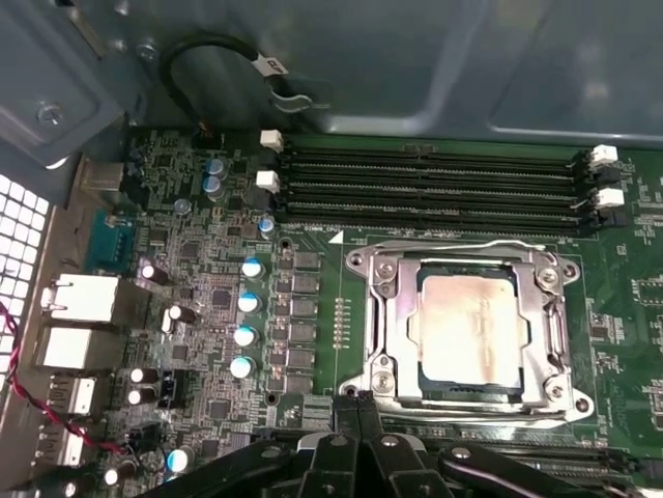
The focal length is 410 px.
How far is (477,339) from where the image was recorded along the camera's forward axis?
0.165 m

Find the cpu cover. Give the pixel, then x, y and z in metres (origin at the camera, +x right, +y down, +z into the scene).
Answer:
[393,343], at (0.026, 0.037, 0.167)

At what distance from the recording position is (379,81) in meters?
0.170

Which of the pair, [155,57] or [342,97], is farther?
[342,97]

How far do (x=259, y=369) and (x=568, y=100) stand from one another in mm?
171

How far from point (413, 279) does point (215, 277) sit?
8.6 centimetres

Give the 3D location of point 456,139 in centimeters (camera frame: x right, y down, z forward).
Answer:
(6.2, -5.5, 20.0)

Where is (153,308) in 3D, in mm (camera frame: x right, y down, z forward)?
(-76, 24, 178)

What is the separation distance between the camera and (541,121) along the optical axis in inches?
7.28

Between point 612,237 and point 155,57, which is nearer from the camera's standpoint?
point 155,57

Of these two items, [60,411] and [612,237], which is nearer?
[60,411]

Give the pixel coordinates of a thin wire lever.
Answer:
(499, 242)

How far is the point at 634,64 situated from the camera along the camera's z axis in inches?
5.88

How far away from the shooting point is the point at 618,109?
0.569 feet

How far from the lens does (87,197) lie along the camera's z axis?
0.171 metres

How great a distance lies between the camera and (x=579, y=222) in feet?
0.590

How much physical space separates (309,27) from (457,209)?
0.099m

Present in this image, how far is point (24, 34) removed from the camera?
10.9 cm
